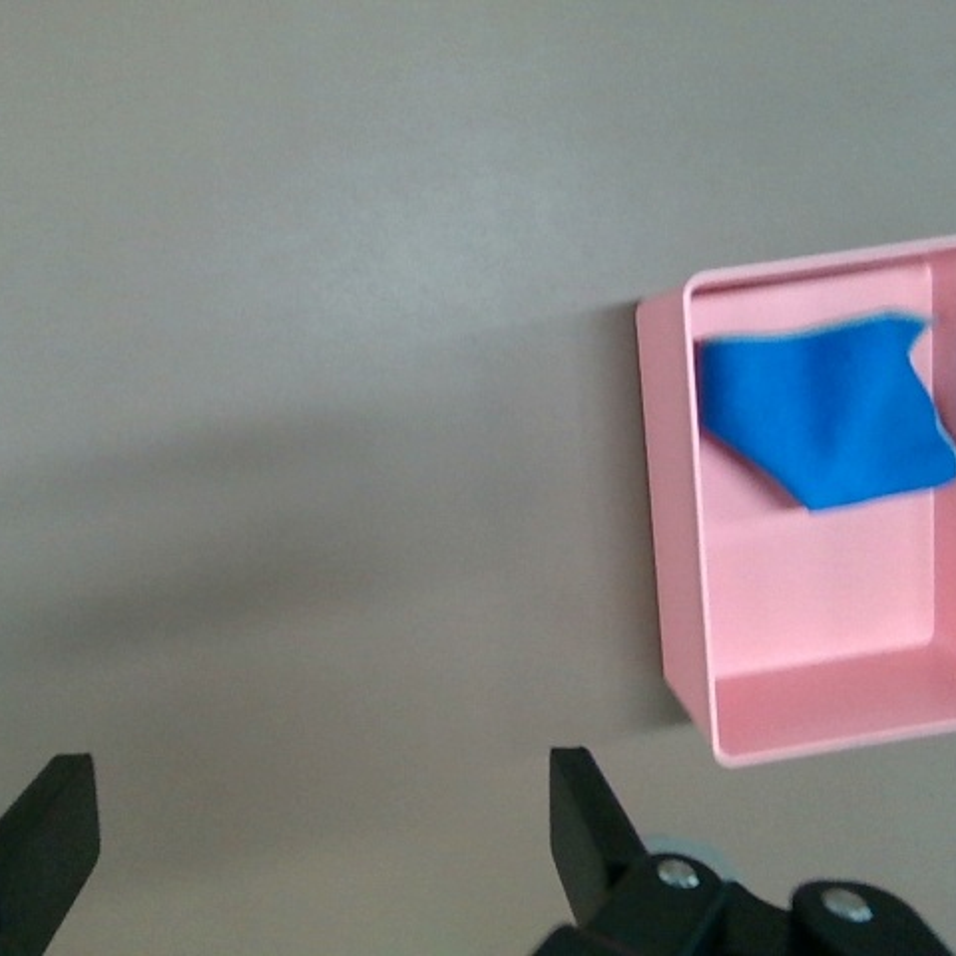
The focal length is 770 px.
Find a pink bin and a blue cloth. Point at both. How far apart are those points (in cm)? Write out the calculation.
Pink bin: pixel (672, 518), depth ≈ 53.9 cm
Blue cloth: pixel (831, 407), depth ≈ 55.3 cm
Gap across the image ≈ 14.6 cm
Depth gap = 55.3 − 53.9 = 1.4 cm
Distance = √(gap across the image² + depth gap²) = √(14.6² + 1.4²) = 14.7 cm
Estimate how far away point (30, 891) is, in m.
0.121
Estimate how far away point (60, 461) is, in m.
0.555
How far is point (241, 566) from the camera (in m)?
0.576
